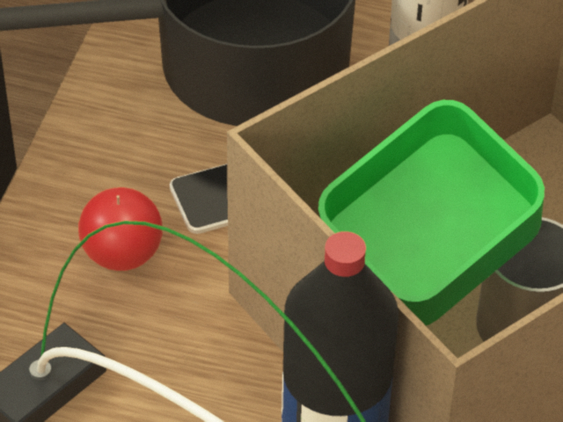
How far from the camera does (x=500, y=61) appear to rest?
5.843 feet

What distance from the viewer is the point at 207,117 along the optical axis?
1899 millimetres

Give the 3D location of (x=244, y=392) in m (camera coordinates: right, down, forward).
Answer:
(-0.032, 0.162, 1.685)

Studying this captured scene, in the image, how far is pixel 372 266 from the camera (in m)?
1.591

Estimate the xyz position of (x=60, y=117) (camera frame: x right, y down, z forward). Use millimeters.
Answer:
(-222, -94, 1898)

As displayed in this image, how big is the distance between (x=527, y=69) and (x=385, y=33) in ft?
0.690

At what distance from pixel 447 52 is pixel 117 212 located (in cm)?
33.3

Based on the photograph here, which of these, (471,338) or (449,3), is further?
(449,3)

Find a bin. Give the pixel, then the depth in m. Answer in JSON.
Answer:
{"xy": [437, 207], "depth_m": 1.670}

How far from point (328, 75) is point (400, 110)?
0.558ft

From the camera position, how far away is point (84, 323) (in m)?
1.731

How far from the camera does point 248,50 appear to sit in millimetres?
1806

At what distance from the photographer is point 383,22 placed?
6.538 feet

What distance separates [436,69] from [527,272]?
0.204 m

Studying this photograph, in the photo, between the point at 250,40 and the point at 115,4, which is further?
the point at 250,40

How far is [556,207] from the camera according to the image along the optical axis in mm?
1827

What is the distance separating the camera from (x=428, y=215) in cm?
166.8

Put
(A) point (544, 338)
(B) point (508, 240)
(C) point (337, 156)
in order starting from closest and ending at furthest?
1. (A) point (544, 338)
2. (B) point (508, 240)
3. (C) point (337, 156)
